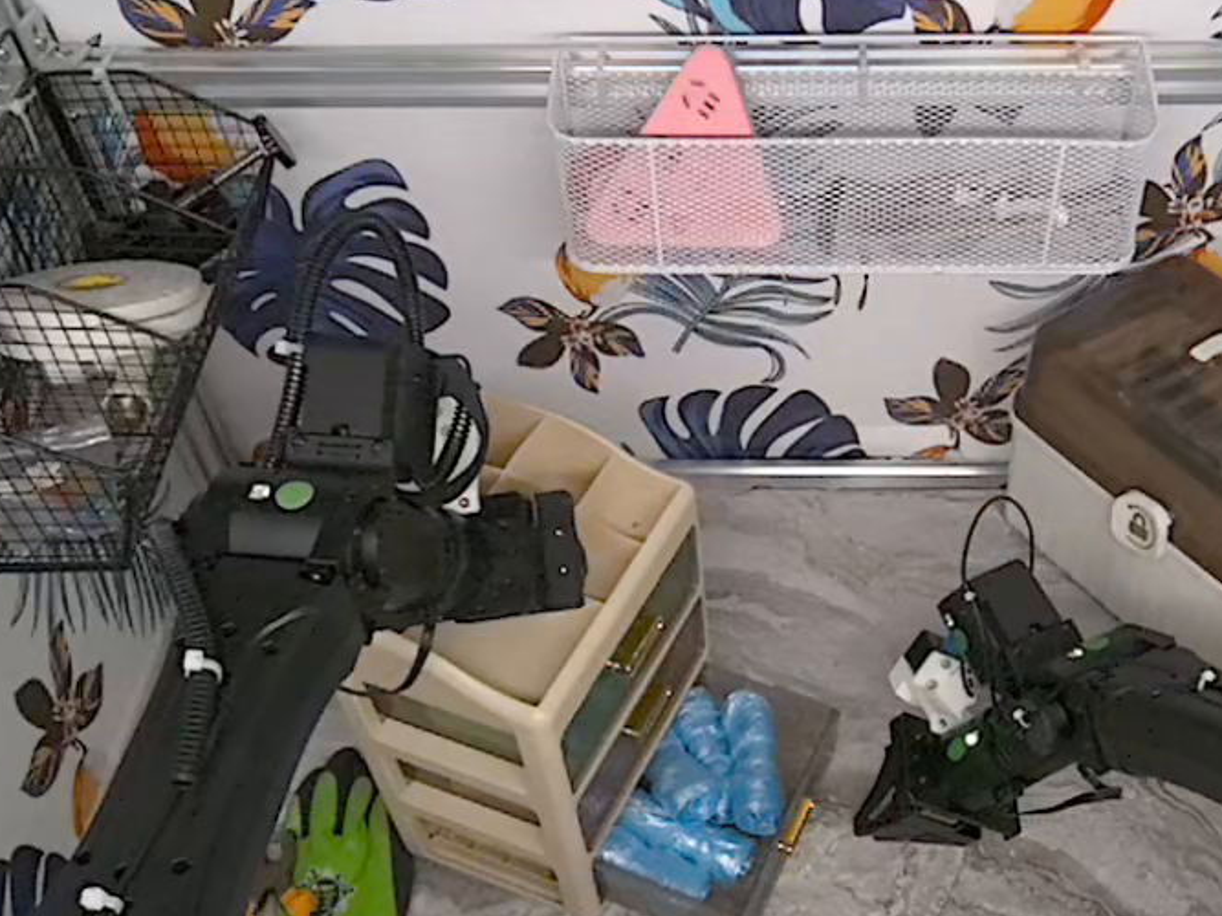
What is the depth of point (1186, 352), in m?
1.02
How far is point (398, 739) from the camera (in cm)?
86.5
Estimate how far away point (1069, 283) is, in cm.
113.4
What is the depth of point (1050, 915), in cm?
97.2
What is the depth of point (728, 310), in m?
1.16
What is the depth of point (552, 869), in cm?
90.2
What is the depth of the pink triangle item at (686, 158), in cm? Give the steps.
Edges: (686, 65), (686, 250)
Real size ~ 11.9 cm
Apparent size = 250 - 65 = 185 px
Focal length ~ 1370 px
Depth = focal length * real size / apparent size = 1370 * 11.9 / 185 = 88.1 cm
